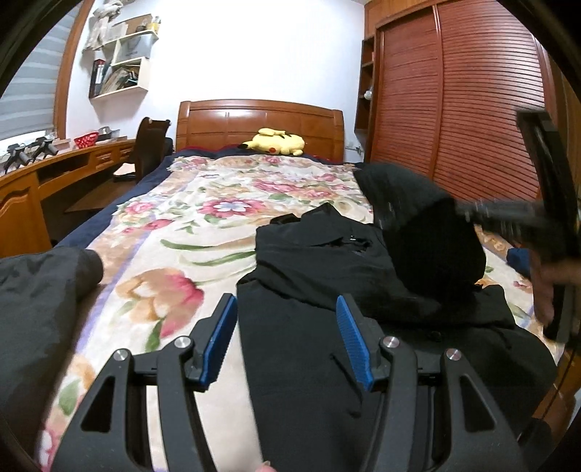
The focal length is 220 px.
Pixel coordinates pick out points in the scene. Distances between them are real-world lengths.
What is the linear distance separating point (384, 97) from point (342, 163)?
2.281 feet

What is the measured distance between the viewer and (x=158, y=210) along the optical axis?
620mm

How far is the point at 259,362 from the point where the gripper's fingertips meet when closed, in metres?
0.12

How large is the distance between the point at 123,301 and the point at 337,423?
1.073 ft

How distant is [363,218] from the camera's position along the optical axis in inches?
26.55

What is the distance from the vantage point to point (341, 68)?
1.61 m

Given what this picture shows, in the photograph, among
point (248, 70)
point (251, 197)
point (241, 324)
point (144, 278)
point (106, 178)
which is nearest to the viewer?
point (241, 324)

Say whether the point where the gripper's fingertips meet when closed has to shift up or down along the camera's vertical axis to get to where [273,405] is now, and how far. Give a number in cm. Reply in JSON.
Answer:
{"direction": "down", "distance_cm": 11.1}

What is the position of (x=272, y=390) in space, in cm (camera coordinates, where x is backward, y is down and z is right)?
(-17.4, 14.0, -1.4)

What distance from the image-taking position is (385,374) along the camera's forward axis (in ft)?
0.20

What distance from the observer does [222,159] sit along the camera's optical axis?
1.40 metres

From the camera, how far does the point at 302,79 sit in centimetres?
161.3

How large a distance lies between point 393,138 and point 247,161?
3.408 feet

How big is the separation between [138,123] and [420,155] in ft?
7.35

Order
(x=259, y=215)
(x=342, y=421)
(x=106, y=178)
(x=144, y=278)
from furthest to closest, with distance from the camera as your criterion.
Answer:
1. (x=106, y=178)
2. (x=259, y=215)
3. (x=144, y=278)
4. (x=342, y=421)

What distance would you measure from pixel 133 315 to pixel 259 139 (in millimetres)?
1553

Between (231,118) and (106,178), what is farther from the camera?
(231,118)

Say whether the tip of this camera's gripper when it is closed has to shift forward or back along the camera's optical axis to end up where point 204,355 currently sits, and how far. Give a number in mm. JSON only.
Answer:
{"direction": "back", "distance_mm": 62}

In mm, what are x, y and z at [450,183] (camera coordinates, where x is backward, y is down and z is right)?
(-901, -295, 840)

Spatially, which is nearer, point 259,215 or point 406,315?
point 406,315

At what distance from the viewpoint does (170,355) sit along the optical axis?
64 mm

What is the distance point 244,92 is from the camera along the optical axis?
1.58 meters

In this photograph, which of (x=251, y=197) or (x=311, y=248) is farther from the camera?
(x=251, y=197)

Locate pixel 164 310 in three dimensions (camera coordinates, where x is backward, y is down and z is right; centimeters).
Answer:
(-27.0, 9.8, -17.4)

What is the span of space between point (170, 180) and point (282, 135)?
0.97 m

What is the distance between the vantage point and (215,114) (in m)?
1.57

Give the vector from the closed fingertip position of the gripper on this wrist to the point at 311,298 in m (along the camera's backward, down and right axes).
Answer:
(-0.175, 0.046, 0.034)
